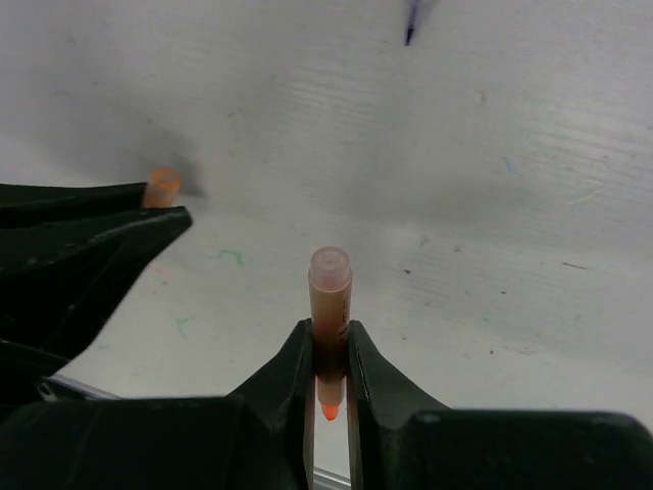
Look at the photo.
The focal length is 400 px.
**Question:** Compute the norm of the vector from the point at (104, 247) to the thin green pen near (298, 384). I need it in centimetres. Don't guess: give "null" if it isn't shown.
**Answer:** null

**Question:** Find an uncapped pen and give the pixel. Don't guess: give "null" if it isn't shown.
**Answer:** (331, 291)

